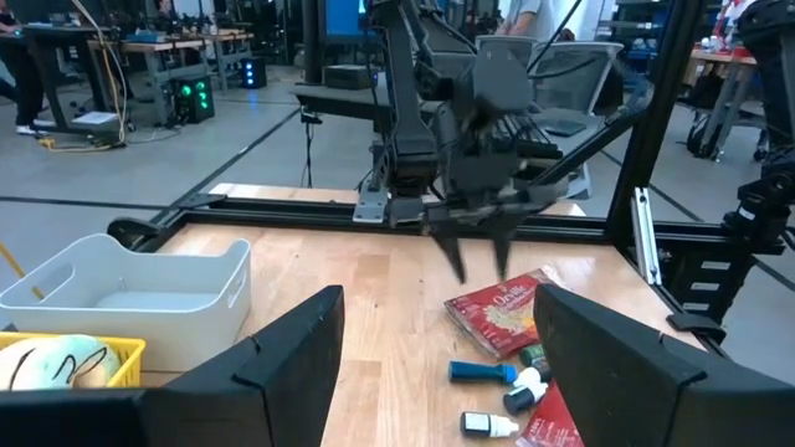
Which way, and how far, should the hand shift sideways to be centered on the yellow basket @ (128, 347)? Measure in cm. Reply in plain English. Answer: It's 25.2 cm left.
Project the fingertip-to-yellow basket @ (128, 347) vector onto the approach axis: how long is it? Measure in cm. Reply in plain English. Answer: Approximately 19.8 cm.
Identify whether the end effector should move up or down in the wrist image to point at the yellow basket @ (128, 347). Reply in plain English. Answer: Down, in the image.
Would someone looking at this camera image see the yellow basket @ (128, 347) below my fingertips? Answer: Yes.
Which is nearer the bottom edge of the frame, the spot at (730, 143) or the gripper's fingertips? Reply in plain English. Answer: The gripper's fingertips are nearer the bottom of the frame than the spot at (730, 143).
